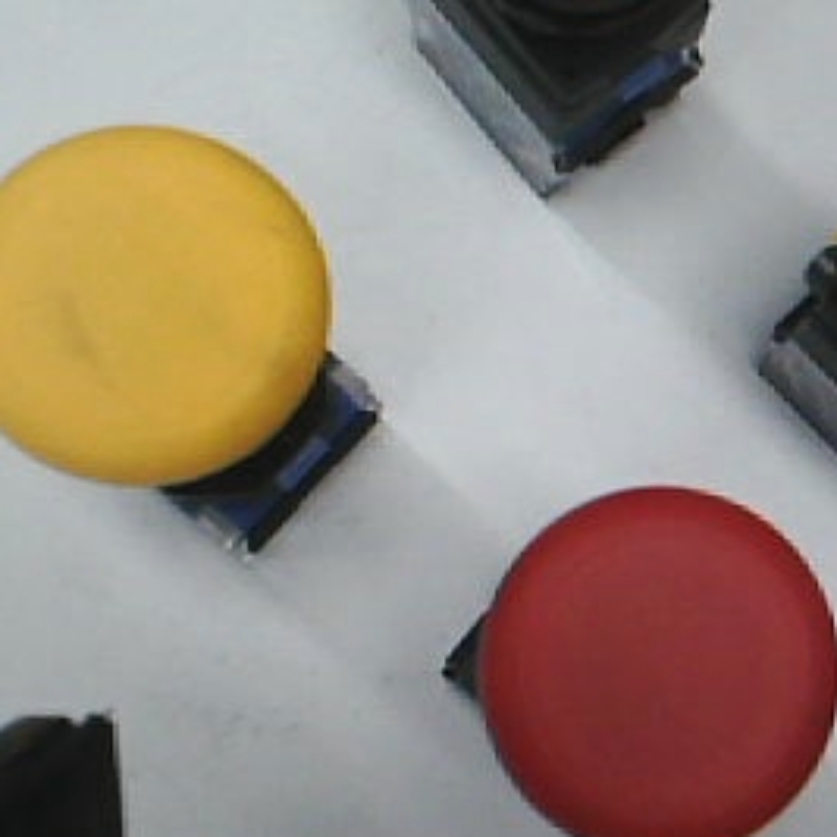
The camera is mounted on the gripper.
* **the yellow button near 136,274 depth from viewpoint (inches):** 6.3
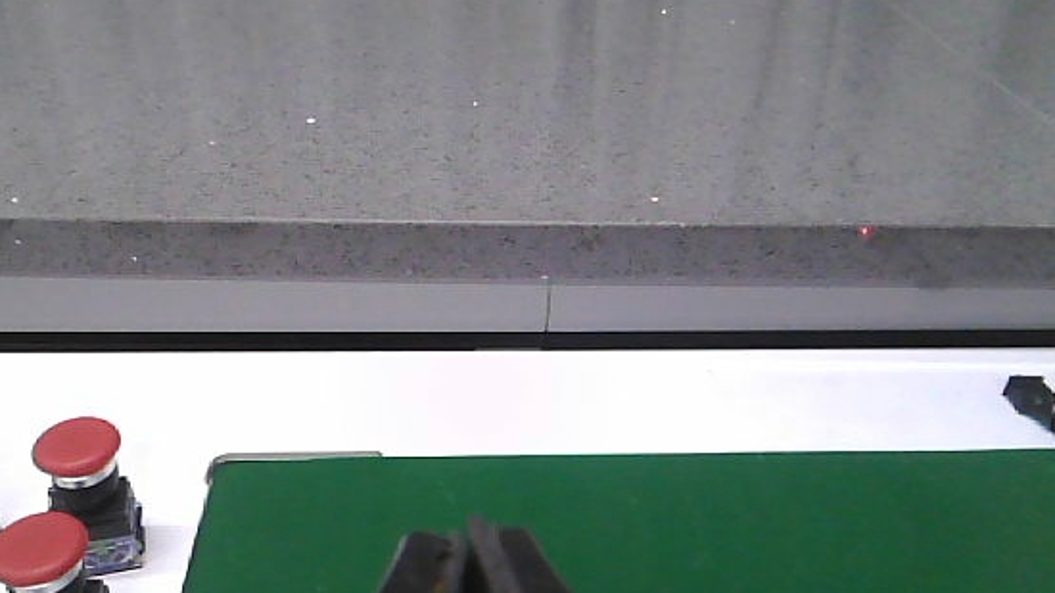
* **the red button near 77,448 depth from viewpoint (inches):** 16.9
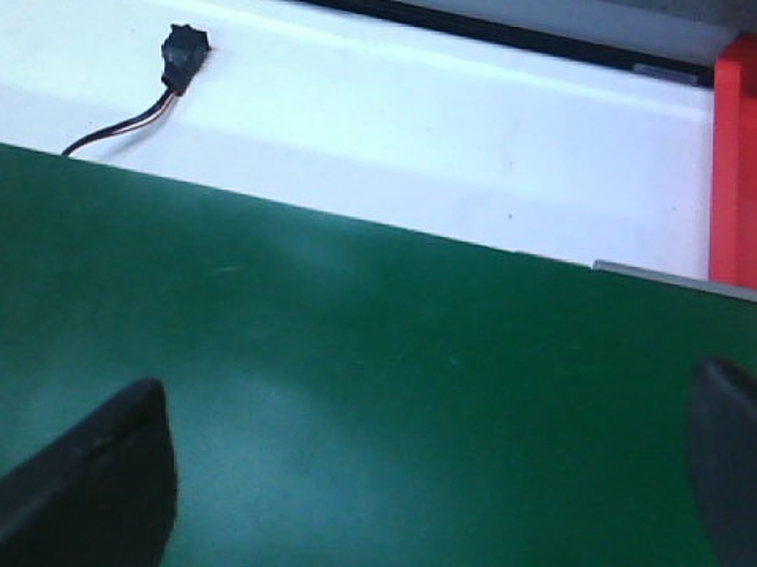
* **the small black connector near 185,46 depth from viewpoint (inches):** 17.1
